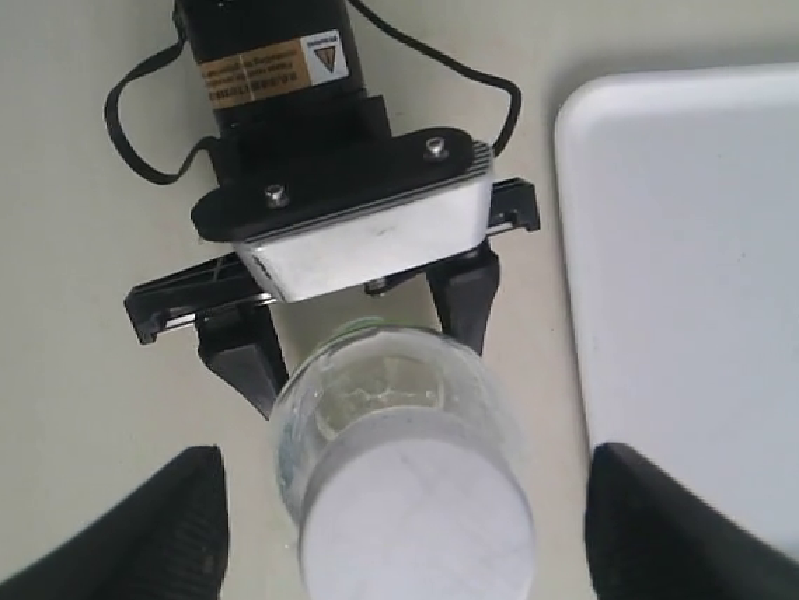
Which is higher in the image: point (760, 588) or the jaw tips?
the jaw tips
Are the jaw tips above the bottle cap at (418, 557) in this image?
yes
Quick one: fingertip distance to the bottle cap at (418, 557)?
0.5 in
